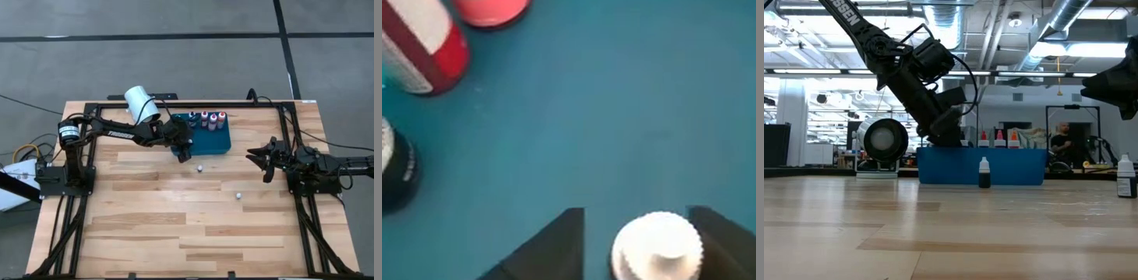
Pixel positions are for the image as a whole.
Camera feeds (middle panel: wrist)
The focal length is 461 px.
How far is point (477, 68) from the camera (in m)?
0.198
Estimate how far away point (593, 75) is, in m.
0.190
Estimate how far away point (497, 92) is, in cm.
19.3
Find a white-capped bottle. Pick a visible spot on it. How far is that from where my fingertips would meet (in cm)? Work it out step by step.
Where the fingertips would meet: pixel (640, 230), depth ≈ 11.0 cm
White-capped bottle: pixel (655, 259), depth ≈ 7.8 cm
Forward = object depth - fingertip depth = 7.8 - 11.0 = -3.2 cm
Right of the fingertips ≈ 0.0 cm
Down from the fingertips ≈ 0.0 cm
Distance = √(forward² + right² + down²) = √((-3.2)² + 0.0² + 0.0²) = 3.2 cm
